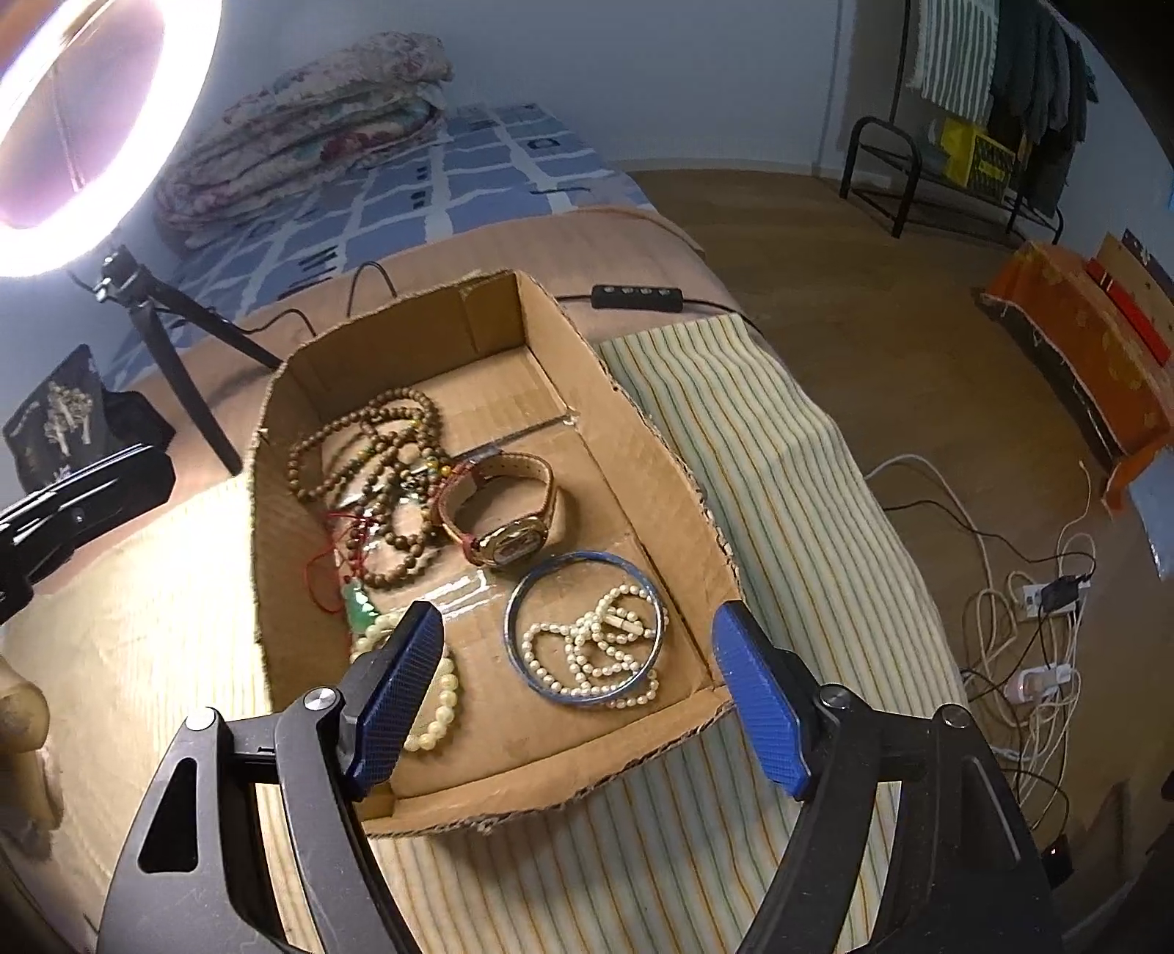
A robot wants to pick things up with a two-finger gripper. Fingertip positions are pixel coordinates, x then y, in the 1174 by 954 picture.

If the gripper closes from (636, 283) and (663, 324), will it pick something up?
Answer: Yes

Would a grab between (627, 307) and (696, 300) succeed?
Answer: No

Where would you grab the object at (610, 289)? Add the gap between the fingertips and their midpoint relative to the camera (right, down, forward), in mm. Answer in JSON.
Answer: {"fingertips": [[657, 284], [667, 324]], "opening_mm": 56, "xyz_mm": [66, -143, 326]}

